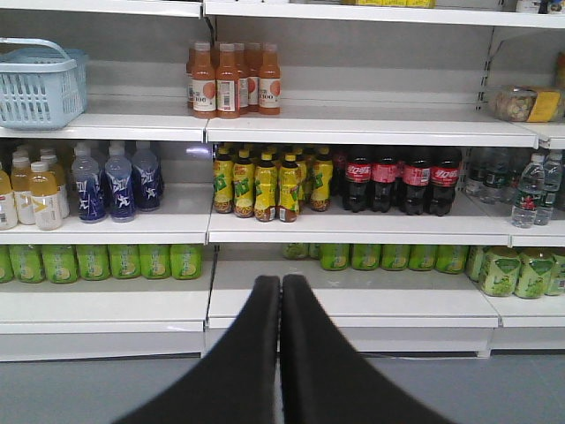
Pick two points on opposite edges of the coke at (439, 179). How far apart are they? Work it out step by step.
Real size ≈ 7.3 cm
Opposite edges: (430, 178), (456, 183)
Size in pixels = √((456 - 430)² + (183 - 178)²) = 26 px
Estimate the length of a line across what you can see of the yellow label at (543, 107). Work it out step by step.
Real size ≈ 8.3 cm
Opposite edges: (543, 121), (544, 89)
Size in pixels = √((544 - 543)² + (121 - 89)²) = 32 px
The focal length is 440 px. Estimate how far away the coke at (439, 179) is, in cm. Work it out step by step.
Distance from the camera = focal length · real size / size in pixels = 440 · 7.3 / 26 = 123.5 cm
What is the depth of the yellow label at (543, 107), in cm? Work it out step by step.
Distance from the camera = focal length · real size / size in pixels = 440 · 8.3 / 32 = 114.1 cm
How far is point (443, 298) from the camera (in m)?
1.255
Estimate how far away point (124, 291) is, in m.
1.402
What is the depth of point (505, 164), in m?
1.271
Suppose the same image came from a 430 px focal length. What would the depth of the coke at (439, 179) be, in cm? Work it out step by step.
Distance from the camera = focal length · real size / size in pixels = 430 · 7.3 / 26 = 120.7 cm
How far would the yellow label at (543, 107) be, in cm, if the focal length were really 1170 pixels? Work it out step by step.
Distance from the camera = focal length · real size / size in pixels = 1170 · 8.3 / 32 = 303.5 cm
